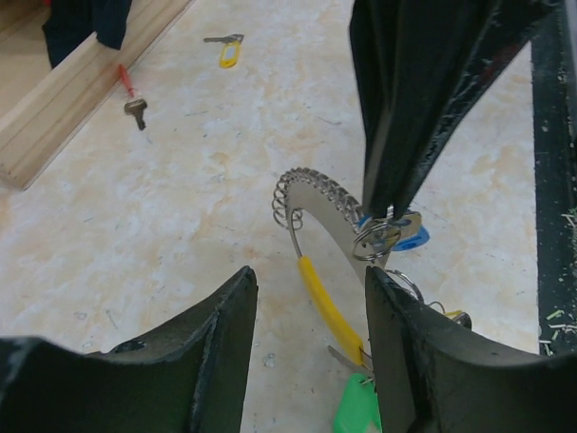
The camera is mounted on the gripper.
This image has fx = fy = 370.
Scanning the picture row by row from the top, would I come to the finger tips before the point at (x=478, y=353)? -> yes
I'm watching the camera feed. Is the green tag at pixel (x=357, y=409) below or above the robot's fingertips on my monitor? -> below
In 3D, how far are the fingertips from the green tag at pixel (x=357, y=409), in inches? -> 4.2 inches
